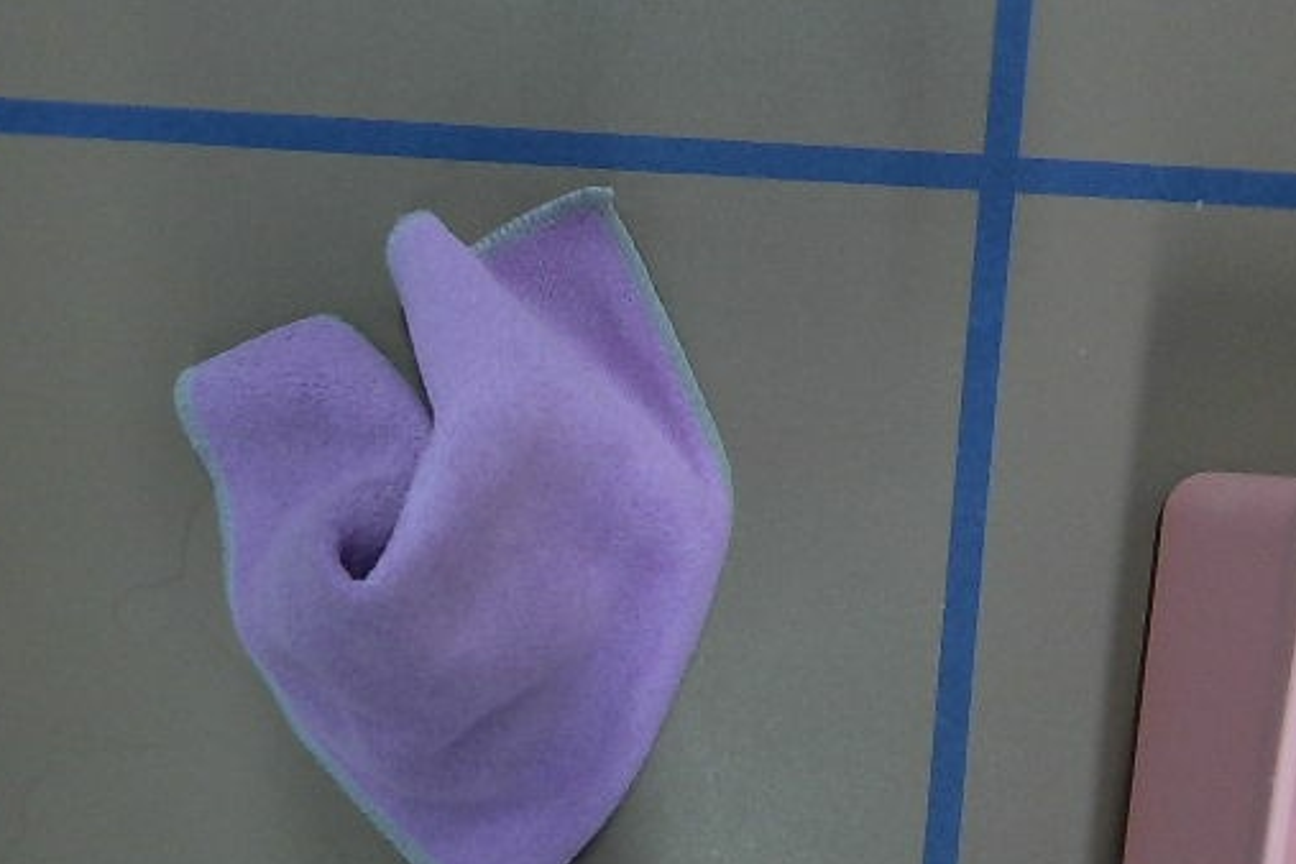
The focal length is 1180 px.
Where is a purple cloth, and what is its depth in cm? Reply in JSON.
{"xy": [469, 584], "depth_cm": 28.0}
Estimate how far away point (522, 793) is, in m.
0.341
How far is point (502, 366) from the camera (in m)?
0.281
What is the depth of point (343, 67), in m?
0.340
